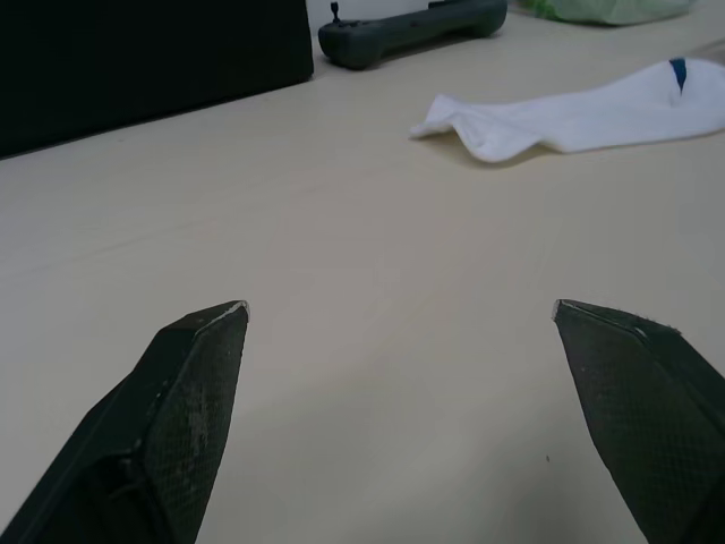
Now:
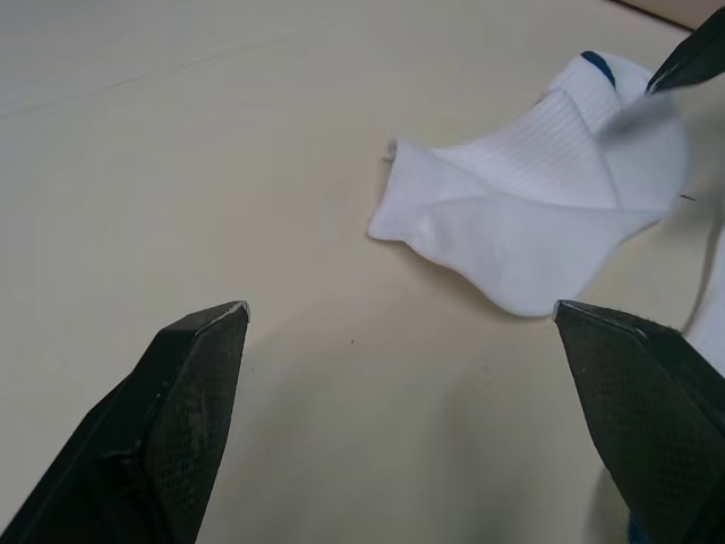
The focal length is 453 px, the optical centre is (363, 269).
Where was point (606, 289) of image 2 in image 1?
out of view
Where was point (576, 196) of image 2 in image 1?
out of view
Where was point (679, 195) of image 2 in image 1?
out of view
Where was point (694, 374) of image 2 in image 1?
on the gripper
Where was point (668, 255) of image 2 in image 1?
out of view
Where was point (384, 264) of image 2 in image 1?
hidden
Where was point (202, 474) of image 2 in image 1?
on the gripper
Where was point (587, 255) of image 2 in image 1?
out of view
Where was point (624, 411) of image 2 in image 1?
on the gripper
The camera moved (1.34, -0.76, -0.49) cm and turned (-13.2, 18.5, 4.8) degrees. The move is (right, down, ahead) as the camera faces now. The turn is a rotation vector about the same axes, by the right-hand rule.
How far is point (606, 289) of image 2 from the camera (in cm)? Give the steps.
Match in image 1: out of view, so can't triangulate
Depth by eye ~ 19.0 cm
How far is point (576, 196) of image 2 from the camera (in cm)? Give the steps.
Match in image 1: out of view, so can't triangulate
Depth by eye ~ 22.6 cm
